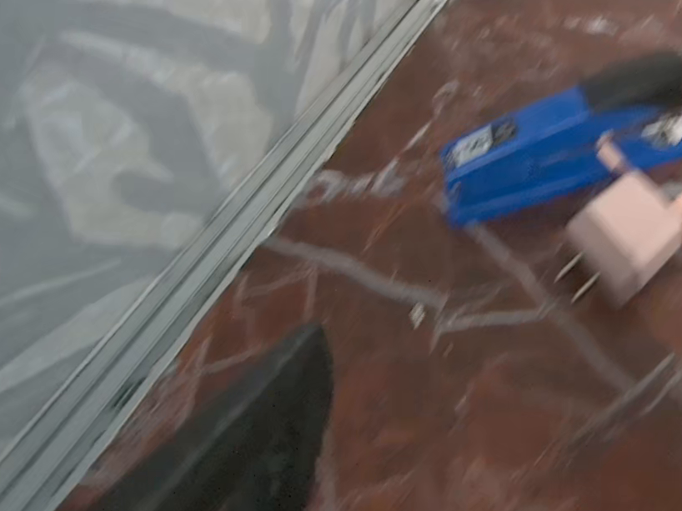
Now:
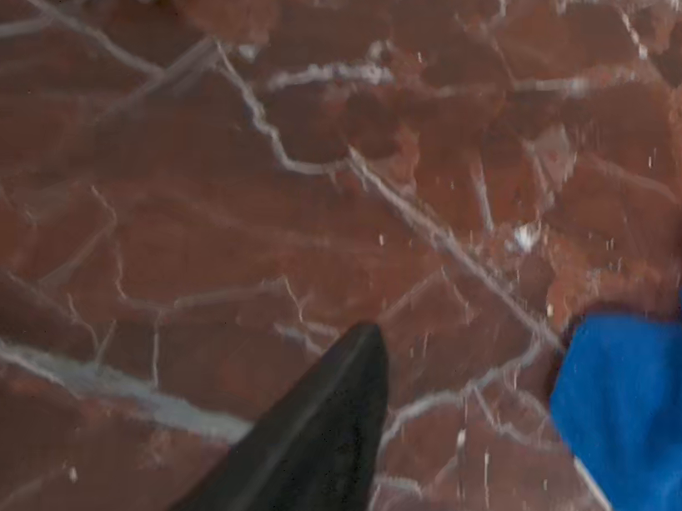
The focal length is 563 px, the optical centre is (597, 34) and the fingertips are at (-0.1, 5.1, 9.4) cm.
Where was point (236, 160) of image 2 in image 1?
out of view
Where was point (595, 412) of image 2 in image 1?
out of view
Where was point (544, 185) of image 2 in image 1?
out of view
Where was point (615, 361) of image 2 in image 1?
out of view
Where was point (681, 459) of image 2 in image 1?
out of view
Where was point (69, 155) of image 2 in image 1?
[555, 470]
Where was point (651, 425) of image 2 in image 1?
out of view
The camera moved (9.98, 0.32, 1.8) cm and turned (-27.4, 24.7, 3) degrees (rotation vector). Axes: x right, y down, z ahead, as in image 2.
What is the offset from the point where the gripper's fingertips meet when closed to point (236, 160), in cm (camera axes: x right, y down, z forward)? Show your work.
Same point in image 1: out of view, so can't triangulate
Depth ≈ 24.8 cm
Right of the camera ≈ -16.0 cm
Down from the camera ≈ 5.2 cm
From the fingertips = (right, down, depth) − fingertips = (-16.0, 5.2, 24.8) − (-0.1, 5.1, 9.4) = (-15.9, 0.1, 15.4) cm
Between the fingers? no
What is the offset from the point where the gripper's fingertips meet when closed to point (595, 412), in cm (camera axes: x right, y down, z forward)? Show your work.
Same point in image 1: out of view, so can't triangulate
Depth ≈ 25.1 cm
Right of the camera ≈ -0.1 cm
Down from the camera ≈ 15.8 cm
From the fingertips = (right, down, depth) − fingertips = (-0.1, 15.8, 25.1) − (-0.1, 5.1, 9.4) = (0.0, 10.7, 15.7) cm
Between the fingers? no
